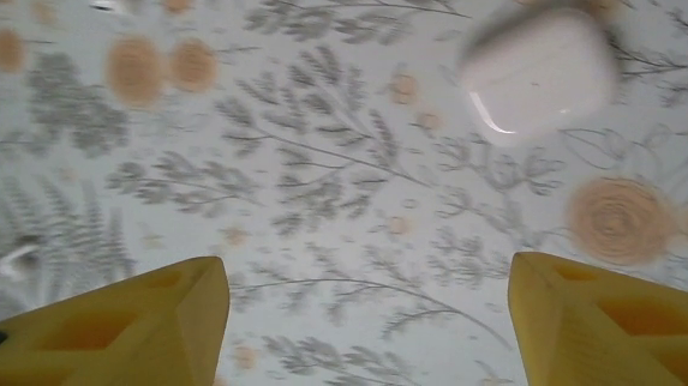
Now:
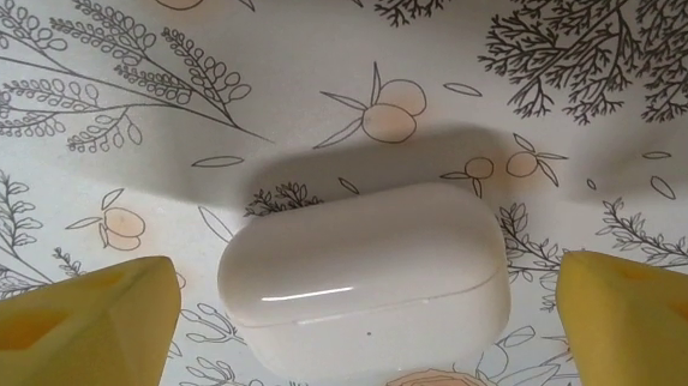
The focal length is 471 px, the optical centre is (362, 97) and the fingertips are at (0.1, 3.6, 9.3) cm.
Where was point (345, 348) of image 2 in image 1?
[523, 99]
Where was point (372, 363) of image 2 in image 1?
[545, 113]
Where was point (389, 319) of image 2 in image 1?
[542, 70]
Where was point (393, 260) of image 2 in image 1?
[536, 33]
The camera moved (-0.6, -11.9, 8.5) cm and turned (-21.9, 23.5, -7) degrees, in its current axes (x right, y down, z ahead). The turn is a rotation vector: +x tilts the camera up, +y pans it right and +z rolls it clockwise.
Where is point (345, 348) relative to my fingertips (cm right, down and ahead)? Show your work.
Match in image 1: (523, 99)
Lens distortion: small
With the camera's turn undone = (523, 99) rotated by (21.9, -23.5, 7) degrees = (336, -79)
Shift in y = -79 - 348 = -427 px
Pixels from centre = -79 - 97 = -176 px
Depth = (focal length · move down - pixels from centre · move ahead) / shift = (471 · (-11.9) - (-176) · 8.5) / (-427) = (-5604.9 - (-1496)) / (-427) = -4108.9 / (-427) = 9.6 cm
Right of the camera = (x - centre x) · depth / focal length = (345 - 362) · 9.6 / 471 = -0.3 cm
Down from the camera = (y - centre y) · depth / focal length = (348 - 97) · 9.6 / 471 = 5.1 cm
From the fingertips = (right, down, depth) - fingertips = (-0.3, 5.1, 9.6) - (0.1, 3.6, 9.3) = (-0.4, 1.5, 0.3) cm
If I closed now, would that point be between the fingertips? maybe
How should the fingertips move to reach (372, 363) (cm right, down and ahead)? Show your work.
Match in image 1: (545, 113)
Lens distortion: small
With the camera's turn undone = (545, 113) rotated by (21.9, -23.5, 7) degrees = (354, -60)
Shift in y = -60 - 363 = -423 px
Pixels from centre = -60 - 97 = -157 px
Depth = (focal length · move down - pixels from centre · move ahead) / shift = (471 · (-11.9) - (-157) · 8.5) / (-423) = (-5604.9 - (-1334.5)) / (-423) = -4270.4 / (-423) = 10.1 cm
Right of the camera = (x - centre x) · depth / focal length = (372 - 362) · 10.1 / 471 = 0.2 cm
Down from the camera = (y - centre y) · depth / focal length = (363 - 97) · 10.1 / 471 = 5.7 cm
From the fingertips = (right, down, depth) - fingertips = (0.2, 5.7, 10.1) - (0.1, 3.6, 9.3) = (0.1, 2.1, 0.8) cm
If I closed now, would that point be between the fingertips? no
